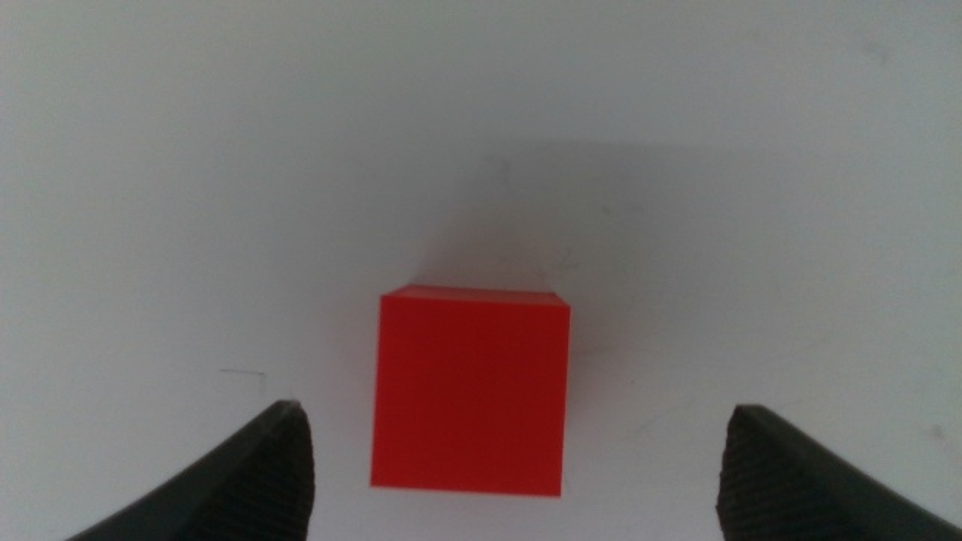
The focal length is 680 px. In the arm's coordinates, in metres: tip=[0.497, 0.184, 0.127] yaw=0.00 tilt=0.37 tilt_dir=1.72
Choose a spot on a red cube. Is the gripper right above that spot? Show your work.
Red cube: at (472, 347)
Going straight down, the gripper lands at: (519, 398)
Error right in the image ≈ -0.011 m
Error up in the image ≈ 0.013 m
Image right, in the arm's axes = (cos(yaw), sin(yaw)) = (cos(0.00), sin(0.00)) = (1.000, 0.000)
Image up, in the arm's axes = (-sin(yaw), cos(yaw)) = (0.000, 1.000)
Move = error right × image right + error up × image up = -0.011 × (1.000, 0.000) + 0.013 × (0.000, 1.000) = (-0.011, 0.013) m
New position = tip + move = (0.497, 0.184) + (-0.011, 0.013) = (0.486, 0.197) m
Length of the move = √((-0.011)² + 0.013²) = 0.017 m
Lined up (within 0.02 m)? 0.017 < 0.02, so yes
